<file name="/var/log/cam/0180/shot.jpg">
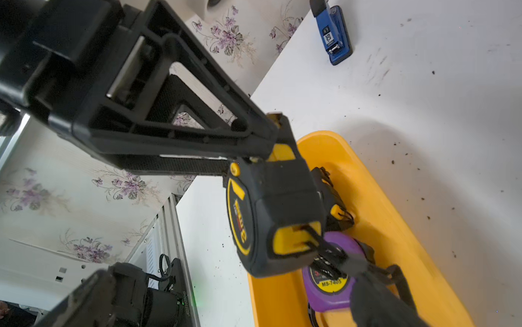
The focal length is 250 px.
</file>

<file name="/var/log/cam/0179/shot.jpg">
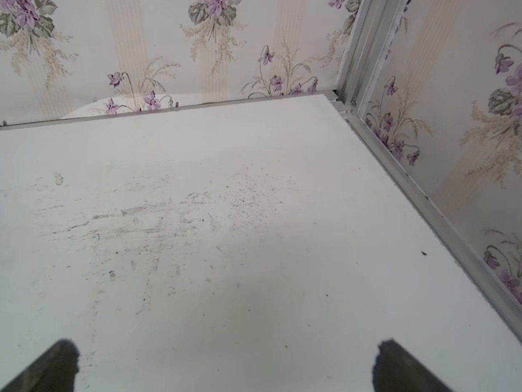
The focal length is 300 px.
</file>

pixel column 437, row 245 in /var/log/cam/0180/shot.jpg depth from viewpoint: 10 in
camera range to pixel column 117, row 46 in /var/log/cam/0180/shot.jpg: 3 in
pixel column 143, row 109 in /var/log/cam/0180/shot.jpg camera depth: 4 in
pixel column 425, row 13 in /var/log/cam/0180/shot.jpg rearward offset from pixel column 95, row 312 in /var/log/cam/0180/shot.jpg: 11 in
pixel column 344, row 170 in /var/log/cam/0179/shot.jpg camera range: 15 in
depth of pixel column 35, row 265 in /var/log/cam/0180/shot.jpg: 11 in
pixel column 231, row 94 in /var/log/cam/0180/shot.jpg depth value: 4 in
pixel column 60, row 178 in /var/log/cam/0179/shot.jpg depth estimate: 12 in
